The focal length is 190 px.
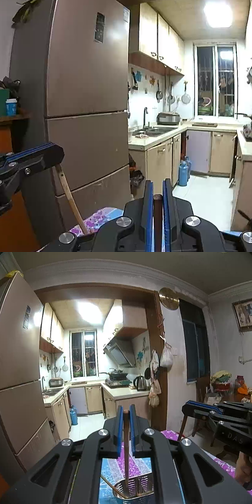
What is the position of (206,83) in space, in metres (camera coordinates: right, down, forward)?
(1.405, -0.780, 3.054)

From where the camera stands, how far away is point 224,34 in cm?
247.3

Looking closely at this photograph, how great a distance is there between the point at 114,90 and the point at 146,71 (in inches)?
71.53

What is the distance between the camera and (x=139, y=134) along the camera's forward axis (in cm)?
207.7

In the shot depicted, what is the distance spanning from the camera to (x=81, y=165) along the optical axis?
34.21 inches

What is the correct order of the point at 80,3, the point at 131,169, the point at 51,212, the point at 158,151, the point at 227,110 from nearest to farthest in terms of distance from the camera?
the point at 80,3, the point at 51,212, the point at 131,169, the point at 158,151, the point at 227,110

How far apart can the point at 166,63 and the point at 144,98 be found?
0.62 metres

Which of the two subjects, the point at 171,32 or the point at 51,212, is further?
the point at 171,32

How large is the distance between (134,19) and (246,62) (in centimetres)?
213.1

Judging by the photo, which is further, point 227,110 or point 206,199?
point 227,110

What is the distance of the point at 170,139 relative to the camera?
2.13 m

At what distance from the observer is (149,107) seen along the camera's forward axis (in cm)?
283.5

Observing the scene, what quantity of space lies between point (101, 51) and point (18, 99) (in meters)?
0.51

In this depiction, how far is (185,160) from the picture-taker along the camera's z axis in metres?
2.69

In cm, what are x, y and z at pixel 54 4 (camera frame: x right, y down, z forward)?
(-34.5, -54.4, 67.4)

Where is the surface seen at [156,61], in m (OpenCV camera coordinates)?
(0.355, -0.780, 2.163)

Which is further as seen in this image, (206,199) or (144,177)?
(206,199)

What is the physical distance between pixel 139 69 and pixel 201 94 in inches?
52.06

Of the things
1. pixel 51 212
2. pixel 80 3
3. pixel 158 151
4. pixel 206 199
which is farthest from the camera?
pixel 206 199

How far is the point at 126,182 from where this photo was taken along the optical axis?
3.884 ft

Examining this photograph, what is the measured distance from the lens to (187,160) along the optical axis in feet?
8.89

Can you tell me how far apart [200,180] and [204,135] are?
69.3cm

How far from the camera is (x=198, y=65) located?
3.06m
